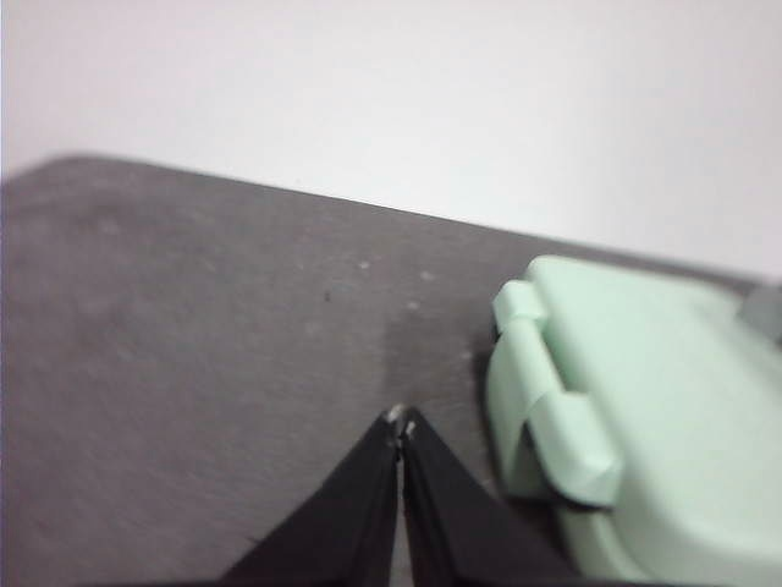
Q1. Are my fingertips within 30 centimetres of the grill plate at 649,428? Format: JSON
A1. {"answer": true}

